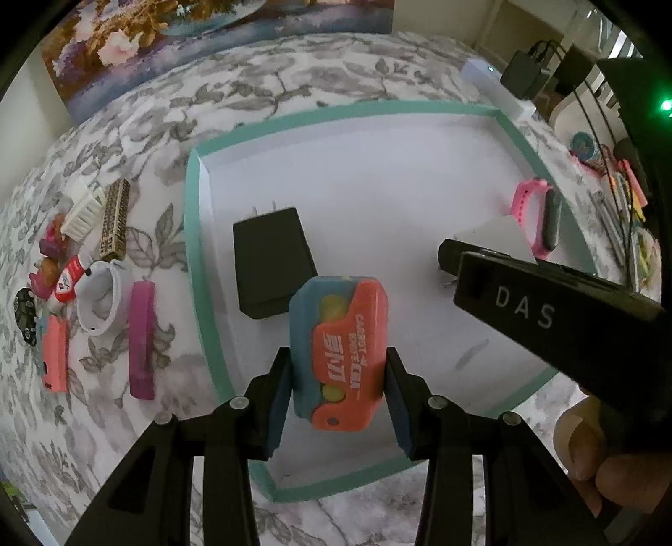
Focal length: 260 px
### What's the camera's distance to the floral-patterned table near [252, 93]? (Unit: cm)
20.2 cm.

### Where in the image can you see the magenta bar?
[141, 340]

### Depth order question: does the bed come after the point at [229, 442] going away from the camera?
I can't spot any bed.

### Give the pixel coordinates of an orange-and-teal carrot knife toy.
[339, 353]

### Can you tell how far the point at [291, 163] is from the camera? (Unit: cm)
17.4 cm.

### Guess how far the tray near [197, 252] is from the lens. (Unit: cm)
13.3 cm.

